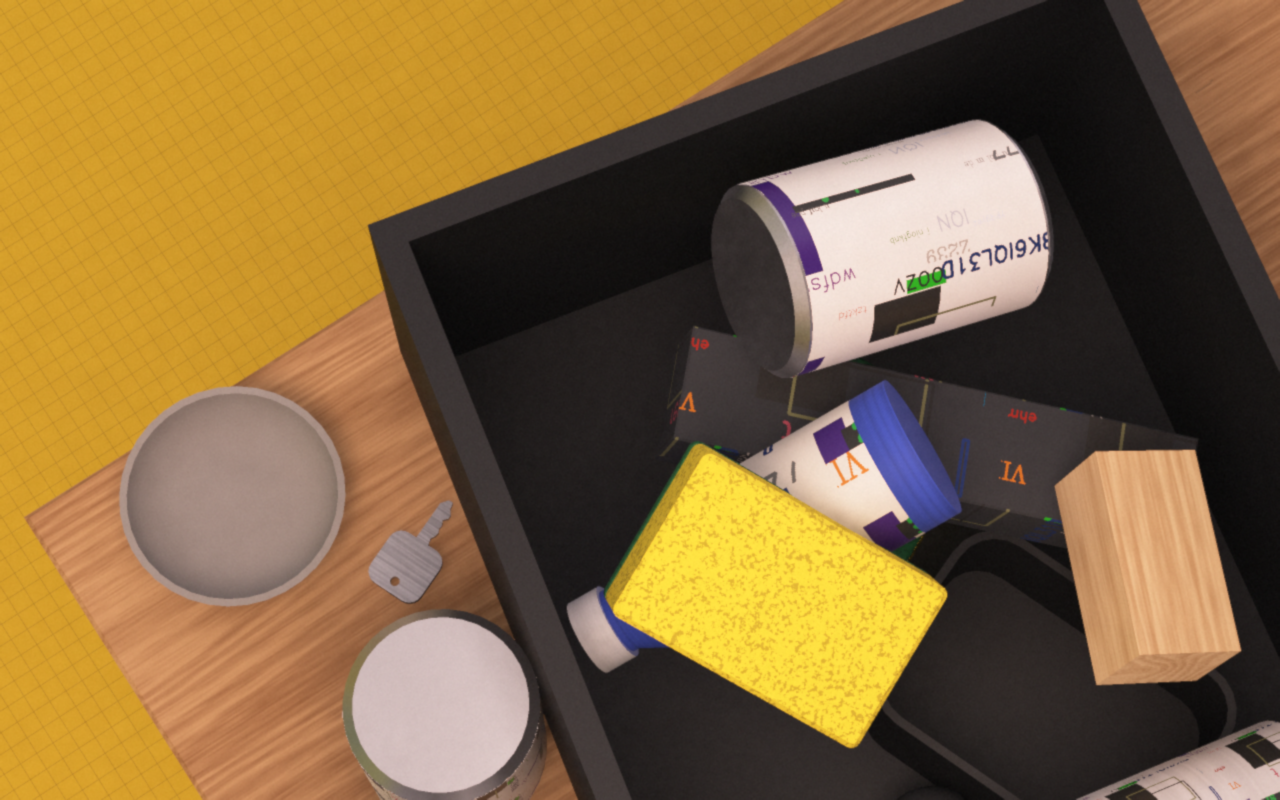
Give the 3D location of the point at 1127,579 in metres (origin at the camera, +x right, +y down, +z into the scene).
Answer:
(0.178, 0.065, 1.115)

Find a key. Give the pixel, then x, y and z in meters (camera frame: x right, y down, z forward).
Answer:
(410, 559), at (-0.095, 0.066, 1.263)

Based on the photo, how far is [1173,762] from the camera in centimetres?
113.4

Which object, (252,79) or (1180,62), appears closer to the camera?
(1180,62)

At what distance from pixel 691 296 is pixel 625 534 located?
0.350 feet

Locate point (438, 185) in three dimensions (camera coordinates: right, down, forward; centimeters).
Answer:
(-13.3, -14.1, 201.7)

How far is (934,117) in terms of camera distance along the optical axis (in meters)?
1.233

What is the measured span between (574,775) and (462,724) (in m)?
0.062

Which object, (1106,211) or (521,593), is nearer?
(521,593)

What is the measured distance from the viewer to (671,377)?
46.67 inches

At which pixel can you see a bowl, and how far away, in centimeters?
(232, 496), 127.0 centimeters

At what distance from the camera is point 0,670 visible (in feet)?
6.339

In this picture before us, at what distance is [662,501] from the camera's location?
43.33 inches

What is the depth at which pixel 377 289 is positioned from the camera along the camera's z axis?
6.556ft

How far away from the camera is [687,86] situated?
203.6 cm

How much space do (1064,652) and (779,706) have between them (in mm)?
201

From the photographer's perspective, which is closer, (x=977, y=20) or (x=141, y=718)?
(x=977, y=20)

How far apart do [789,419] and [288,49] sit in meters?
0.963

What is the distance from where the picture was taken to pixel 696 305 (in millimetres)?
1293
